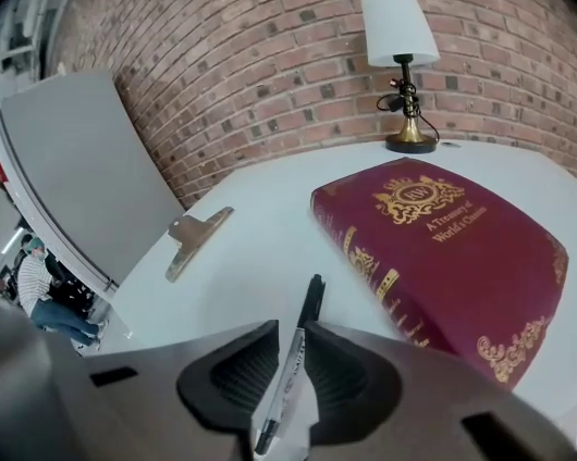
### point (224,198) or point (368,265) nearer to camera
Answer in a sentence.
The closer one is point (368,265).

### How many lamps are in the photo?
There is one lamp.

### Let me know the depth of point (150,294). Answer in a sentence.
It's about 21.3 cm away.

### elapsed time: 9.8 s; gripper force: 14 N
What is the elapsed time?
The elapsed time is 9.8 s.

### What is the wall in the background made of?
The wall is made of brick.

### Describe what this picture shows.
A gripper reaches toward a pen on a white table that also holds a large maroon book with gold decoration, a lamp and the metal clip of a clipboard, with a brick wall behind.

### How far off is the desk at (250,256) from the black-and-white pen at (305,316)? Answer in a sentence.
My estimate is 11.1 cm.

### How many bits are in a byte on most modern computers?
A byte has eight bits.

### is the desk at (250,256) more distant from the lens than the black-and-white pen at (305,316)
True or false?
true

